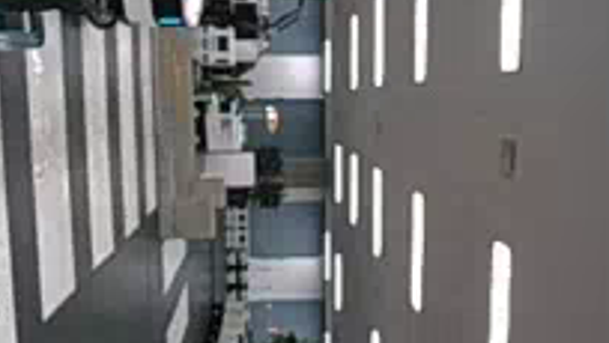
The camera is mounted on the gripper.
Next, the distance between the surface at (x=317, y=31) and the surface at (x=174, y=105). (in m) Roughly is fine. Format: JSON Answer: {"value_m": 6.7}
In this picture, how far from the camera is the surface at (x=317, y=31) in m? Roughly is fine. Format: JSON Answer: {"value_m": 13.1}
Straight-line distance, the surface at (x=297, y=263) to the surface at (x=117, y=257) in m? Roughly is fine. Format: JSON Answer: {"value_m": 8.7}
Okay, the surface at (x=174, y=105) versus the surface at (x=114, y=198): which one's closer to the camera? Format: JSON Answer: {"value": "surface at (x=114, y=198)"}
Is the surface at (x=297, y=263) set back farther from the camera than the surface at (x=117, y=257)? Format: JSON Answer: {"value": true}
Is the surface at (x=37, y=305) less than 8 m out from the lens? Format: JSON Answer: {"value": true}
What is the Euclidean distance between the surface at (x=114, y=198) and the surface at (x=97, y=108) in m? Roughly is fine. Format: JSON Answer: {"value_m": 0.7}
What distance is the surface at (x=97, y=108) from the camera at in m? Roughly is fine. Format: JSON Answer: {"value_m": 4.2}
